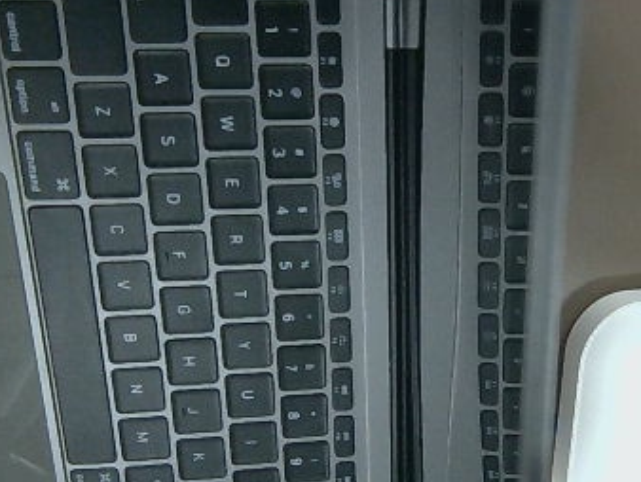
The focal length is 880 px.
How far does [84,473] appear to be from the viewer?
334mm

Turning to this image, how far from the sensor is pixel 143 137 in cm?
30.1

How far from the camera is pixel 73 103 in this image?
298 millimetres

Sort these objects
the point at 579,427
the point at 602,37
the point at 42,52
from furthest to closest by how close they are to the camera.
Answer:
the point at 579,427 → the point at 602,37 → the point at 42,52

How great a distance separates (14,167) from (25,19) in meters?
0.047

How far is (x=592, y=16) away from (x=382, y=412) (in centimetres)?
17.5

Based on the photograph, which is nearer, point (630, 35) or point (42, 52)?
point (42, 52)

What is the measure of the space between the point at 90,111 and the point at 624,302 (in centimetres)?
22.9

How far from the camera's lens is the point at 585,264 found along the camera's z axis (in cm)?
37.0

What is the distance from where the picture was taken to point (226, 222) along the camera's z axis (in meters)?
0.309

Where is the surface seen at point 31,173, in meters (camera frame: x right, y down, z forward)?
(-0.093, -0.022, 0.302)

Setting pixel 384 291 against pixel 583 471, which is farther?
pixel 583 471

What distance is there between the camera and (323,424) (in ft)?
1.090

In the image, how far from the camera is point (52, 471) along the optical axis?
333 millimetres

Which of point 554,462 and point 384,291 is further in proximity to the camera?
point 554,462

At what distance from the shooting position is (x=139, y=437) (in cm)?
32.9

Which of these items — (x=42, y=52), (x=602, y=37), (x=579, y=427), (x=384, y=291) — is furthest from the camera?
(x=579, y=427)

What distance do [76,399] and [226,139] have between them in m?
0.108

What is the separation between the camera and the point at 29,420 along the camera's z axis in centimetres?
32.7

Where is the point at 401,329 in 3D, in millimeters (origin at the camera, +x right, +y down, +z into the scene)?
(30, 33, 326)

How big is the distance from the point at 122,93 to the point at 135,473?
0.454 feet

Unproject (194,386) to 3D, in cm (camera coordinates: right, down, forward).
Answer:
(-4.5, 5.3, 32.4)

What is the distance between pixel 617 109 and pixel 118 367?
219mm
